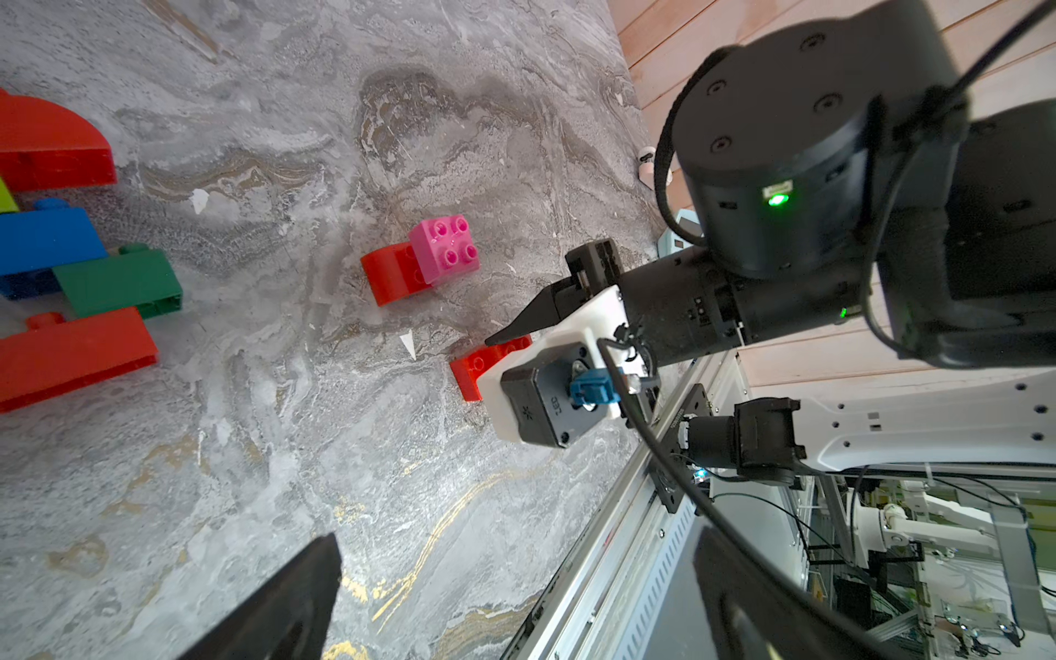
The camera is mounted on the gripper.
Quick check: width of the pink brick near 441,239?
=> Roughly 3.7 cm.
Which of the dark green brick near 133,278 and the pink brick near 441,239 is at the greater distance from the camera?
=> The pink brick.
